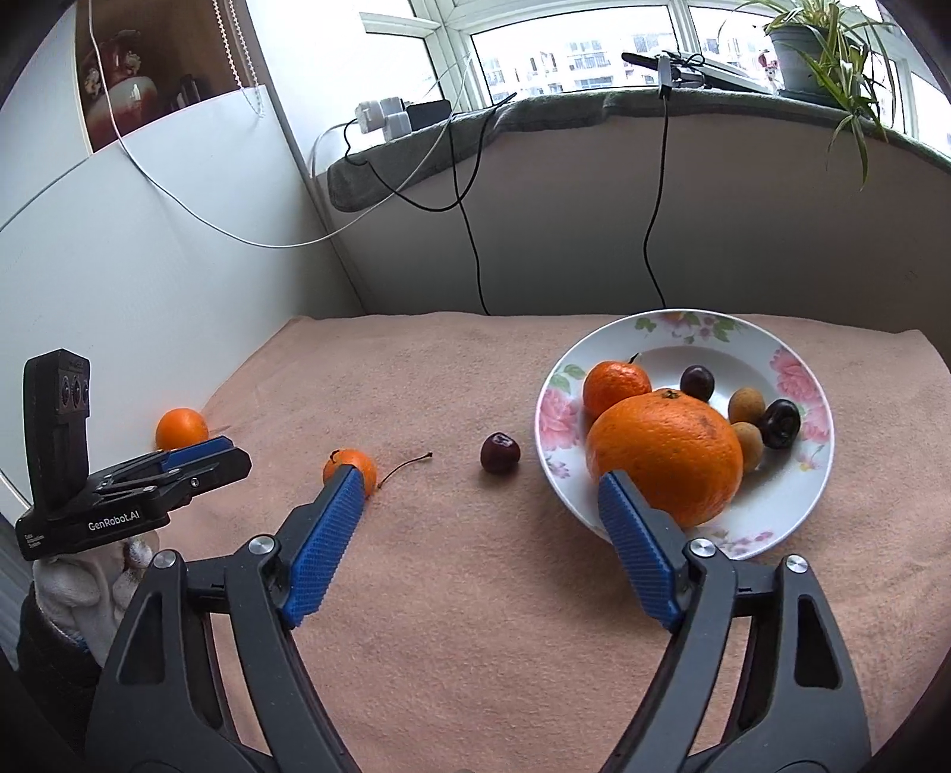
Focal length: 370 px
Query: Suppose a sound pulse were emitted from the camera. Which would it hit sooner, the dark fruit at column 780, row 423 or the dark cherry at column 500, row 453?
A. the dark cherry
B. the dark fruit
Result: B.
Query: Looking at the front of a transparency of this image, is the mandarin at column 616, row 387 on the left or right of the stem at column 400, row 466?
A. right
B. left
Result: A.
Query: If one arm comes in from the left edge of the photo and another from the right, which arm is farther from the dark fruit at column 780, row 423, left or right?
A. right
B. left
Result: B.
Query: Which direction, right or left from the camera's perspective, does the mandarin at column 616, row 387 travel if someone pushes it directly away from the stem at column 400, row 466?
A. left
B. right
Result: B.
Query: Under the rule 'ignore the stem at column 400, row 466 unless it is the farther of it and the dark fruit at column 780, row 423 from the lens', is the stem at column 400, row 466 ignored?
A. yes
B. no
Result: B.
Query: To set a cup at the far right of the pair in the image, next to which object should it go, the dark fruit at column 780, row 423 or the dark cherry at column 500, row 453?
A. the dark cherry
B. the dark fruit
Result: B.
